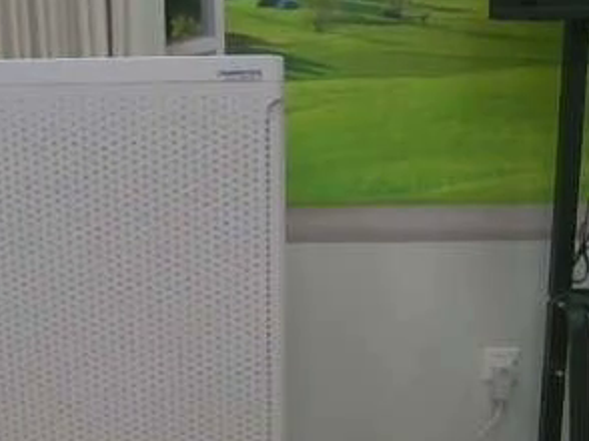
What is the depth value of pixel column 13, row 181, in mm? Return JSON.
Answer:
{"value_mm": 1347}
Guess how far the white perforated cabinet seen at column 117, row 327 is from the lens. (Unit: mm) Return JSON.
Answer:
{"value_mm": 1370}
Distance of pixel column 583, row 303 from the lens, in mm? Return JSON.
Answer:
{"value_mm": 1677}
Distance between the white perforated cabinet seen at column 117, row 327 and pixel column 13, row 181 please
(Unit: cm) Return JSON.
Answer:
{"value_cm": 30.9}
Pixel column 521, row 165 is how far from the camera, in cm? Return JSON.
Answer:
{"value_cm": 187.2}
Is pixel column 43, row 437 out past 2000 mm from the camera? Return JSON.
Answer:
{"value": false}
